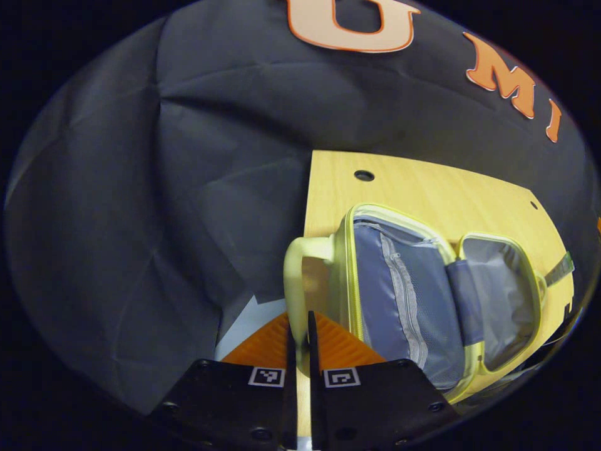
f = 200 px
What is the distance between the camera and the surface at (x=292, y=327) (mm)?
102 mm.
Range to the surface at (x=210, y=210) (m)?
0.594 m.
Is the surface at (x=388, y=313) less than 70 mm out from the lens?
No.
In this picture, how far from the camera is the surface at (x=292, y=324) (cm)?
10.4 cm.
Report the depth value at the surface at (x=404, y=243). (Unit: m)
0.228 m.
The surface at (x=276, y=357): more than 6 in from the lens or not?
No.
